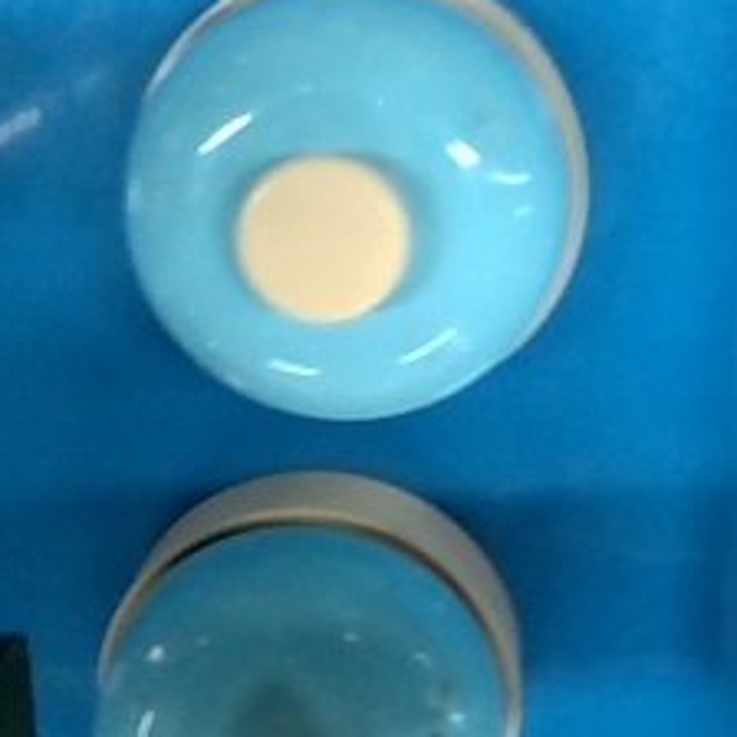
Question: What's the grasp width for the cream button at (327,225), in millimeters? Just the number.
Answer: 20

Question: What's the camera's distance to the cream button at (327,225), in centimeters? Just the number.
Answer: 14.9

